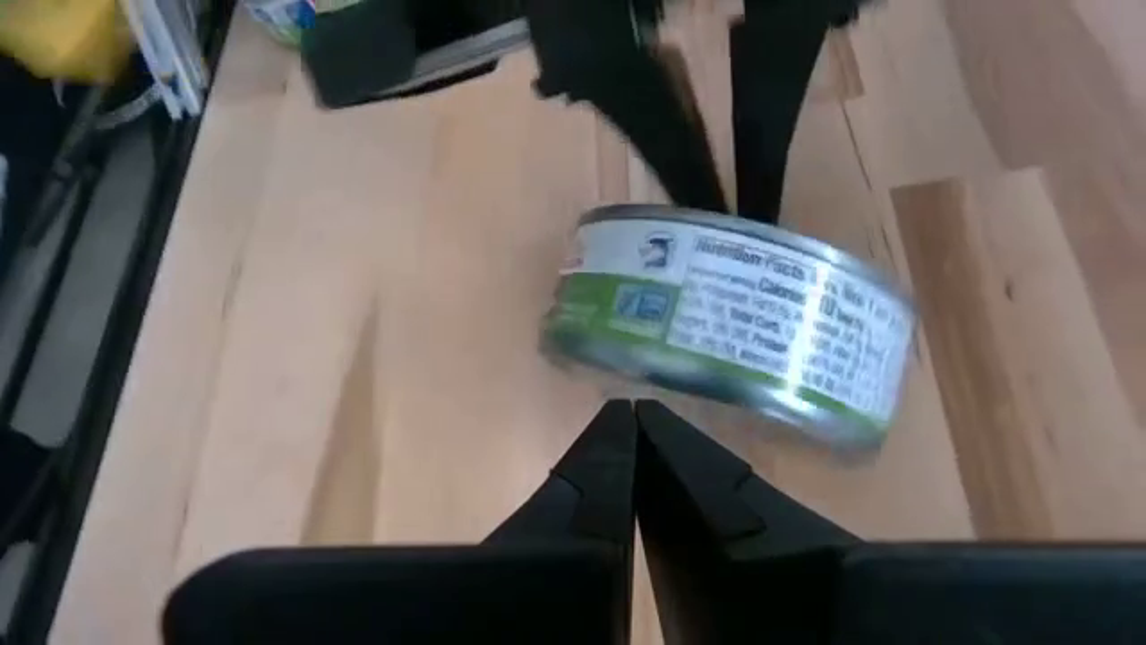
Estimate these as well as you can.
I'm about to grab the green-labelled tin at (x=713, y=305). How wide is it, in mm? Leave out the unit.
33
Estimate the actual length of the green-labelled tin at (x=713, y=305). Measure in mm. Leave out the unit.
71
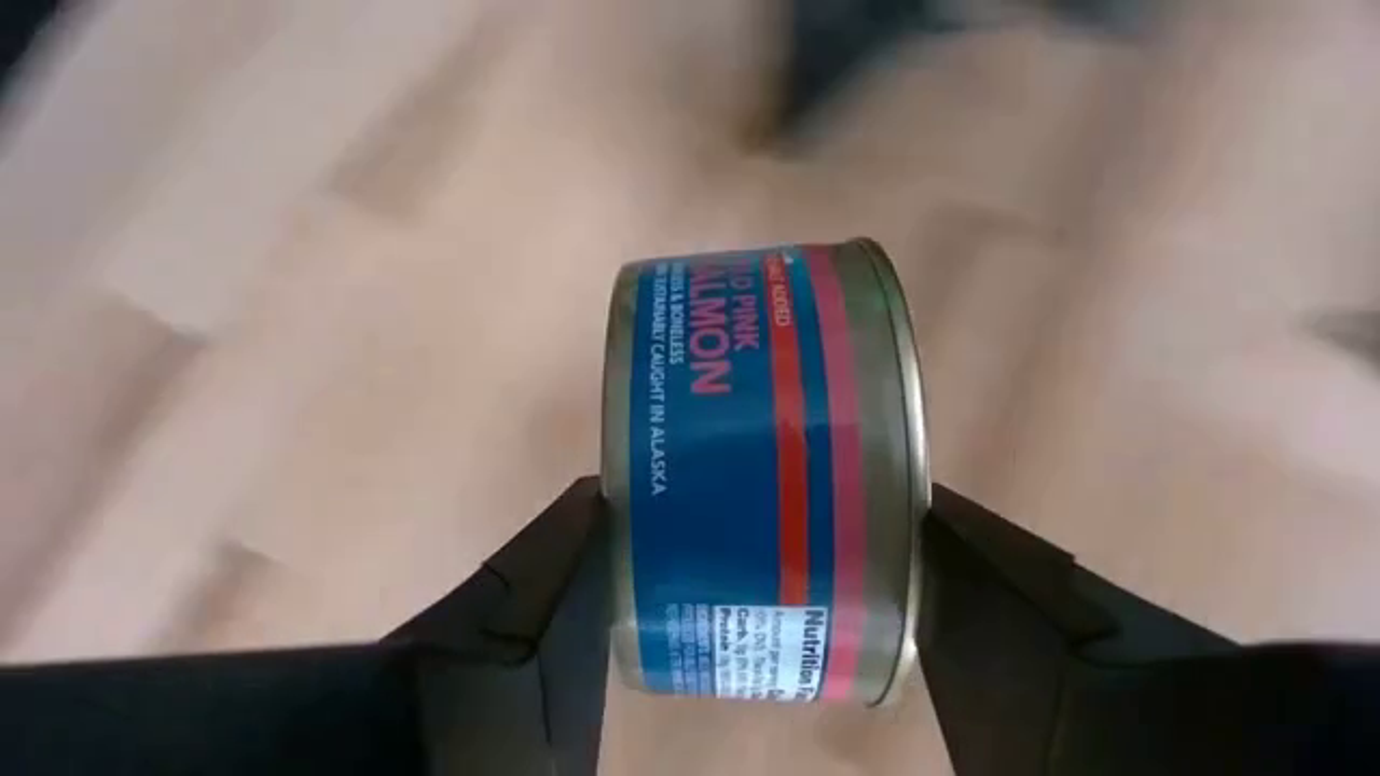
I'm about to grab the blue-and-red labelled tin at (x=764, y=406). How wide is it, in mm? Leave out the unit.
41
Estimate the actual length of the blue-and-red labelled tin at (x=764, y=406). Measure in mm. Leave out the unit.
65
